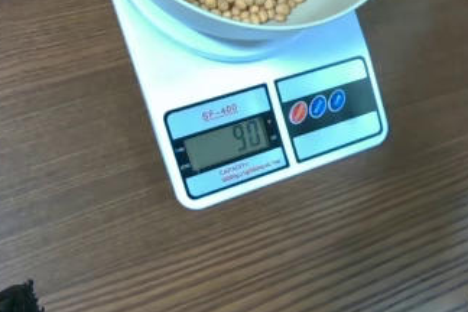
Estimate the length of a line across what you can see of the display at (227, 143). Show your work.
Physical span ≈ 5.0 cm
Opposite edges: (188, 156), (265, 131)
Apparent span = √((265 - 188)² + (156 - 131)²) = 81 px
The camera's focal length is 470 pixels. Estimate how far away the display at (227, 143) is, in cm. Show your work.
Distance from the camera = focal length · physical span / apparent span = 470 · 5.0 / 81 = 29.0 cm
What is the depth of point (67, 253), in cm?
27.4
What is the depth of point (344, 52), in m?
0.313
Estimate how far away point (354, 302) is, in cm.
32.1
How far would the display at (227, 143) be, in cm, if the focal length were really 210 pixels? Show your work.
Distance from the camera = focal length · physical span / apparent span = 210 · 5.0 / 81 = 13.0 cm
